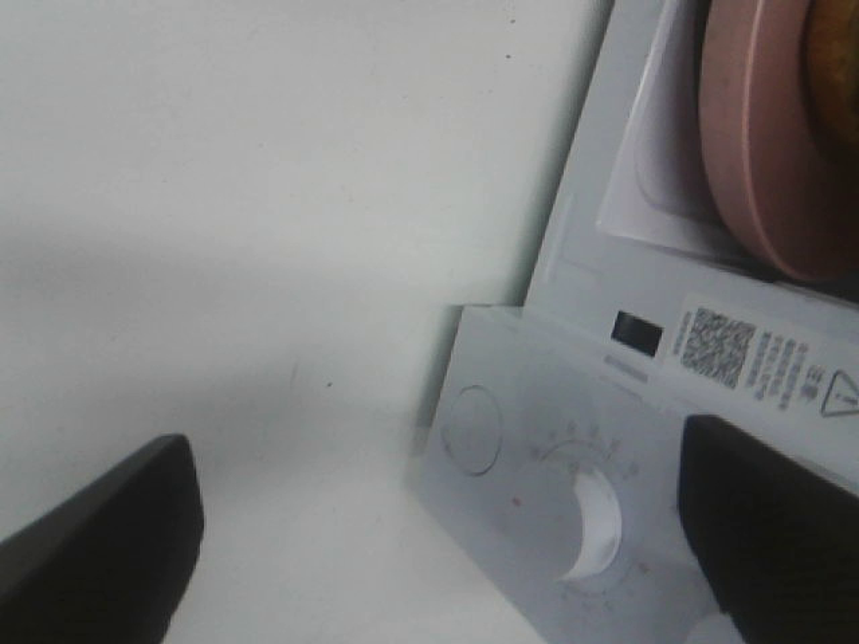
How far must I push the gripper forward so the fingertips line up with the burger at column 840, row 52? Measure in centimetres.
roughly 19.3 centimetres
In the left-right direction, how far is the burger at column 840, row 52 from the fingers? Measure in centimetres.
17.4 centimetres right
